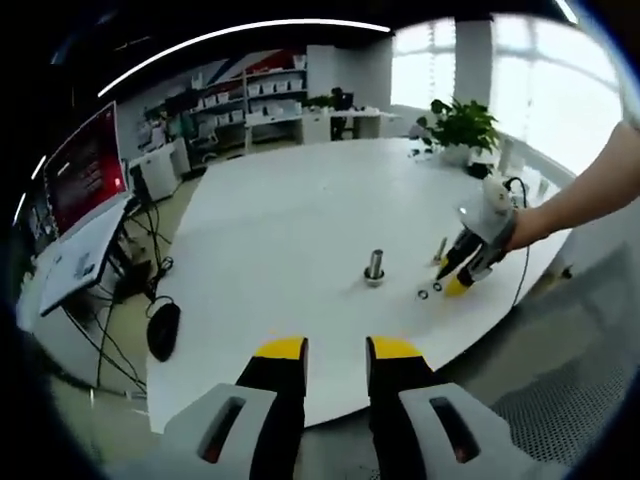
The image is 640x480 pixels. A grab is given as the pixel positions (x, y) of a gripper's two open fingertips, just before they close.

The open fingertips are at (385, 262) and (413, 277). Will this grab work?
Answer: No

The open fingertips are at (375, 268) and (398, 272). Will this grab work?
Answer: No

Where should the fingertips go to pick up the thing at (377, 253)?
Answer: [[363, 265], [386, 268]]

